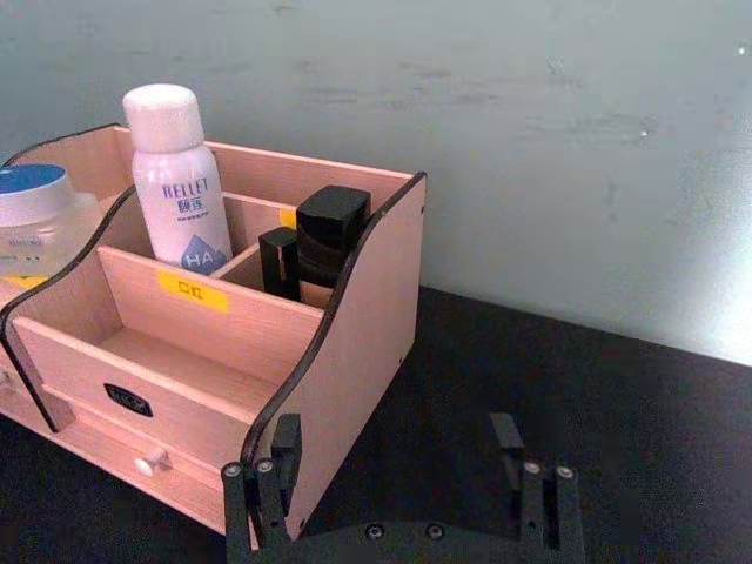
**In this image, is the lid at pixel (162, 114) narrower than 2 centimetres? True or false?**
False

